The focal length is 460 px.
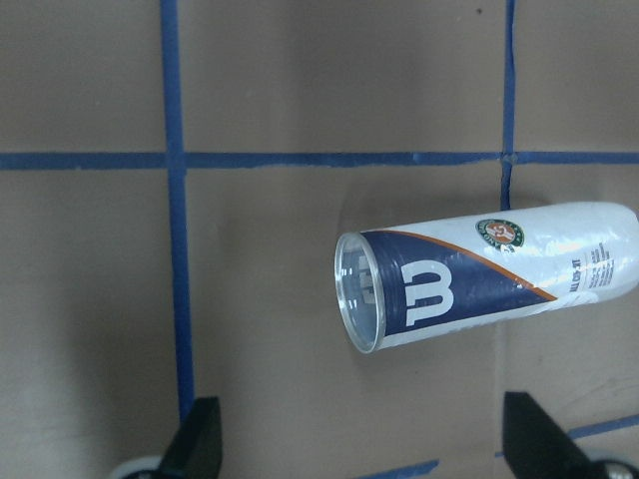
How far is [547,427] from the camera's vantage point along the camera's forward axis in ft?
0.397

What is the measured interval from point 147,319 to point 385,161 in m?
0.193

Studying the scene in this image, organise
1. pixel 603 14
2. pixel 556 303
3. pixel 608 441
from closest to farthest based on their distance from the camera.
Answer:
pixel 556 303
pixel 603 14
pixel 608 441

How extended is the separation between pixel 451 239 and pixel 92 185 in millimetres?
219

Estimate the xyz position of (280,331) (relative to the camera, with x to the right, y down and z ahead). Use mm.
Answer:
(-30, 64, 319)

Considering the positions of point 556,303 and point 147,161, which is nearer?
point 147,161

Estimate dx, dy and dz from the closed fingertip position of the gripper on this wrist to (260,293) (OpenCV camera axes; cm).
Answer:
(-5.5, -2.1, 15.2)

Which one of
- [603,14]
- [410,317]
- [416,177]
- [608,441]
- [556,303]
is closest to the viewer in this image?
[410,317]

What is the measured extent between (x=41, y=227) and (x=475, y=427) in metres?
0.346

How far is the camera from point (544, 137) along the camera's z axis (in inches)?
14.43

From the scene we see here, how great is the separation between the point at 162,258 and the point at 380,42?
208 mm

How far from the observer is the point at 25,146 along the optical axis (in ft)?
0.871

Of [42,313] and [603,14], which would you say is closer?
[42,313]

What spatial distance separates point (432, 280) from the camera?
26.5 cm

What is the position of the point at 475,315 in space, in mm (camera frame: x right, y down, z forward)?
(92, 47, 281)

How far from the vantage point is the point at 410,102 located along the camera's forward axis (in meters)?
0.331

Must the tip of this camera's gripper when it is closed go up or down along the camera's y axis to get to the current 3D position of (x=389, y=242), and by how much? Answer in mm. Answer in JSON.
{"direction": "up", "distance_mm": 56}

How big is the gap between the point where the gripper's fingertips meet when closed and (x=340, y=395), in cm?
18.5

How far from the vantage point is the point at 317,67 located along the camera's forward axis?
0.309 metres

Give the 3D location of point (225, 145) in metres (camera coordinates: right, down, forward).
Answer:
(-0.064, -0.060, 0.297)

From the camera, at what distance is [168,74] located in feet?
0.930

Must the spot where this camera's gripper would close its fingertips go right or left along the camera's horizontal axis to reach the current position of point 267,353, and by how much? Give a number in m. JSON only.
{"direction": "left", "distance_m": 0.051}

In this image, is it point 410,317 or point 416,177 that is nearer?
point 410,317

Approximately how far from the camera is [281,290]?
31.7cm

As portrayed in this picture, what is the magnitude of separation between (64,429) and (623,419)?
18.02 inches

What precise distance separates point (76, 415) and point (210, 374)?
0.083 m

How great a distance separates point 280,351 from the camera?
32.0 centimetres
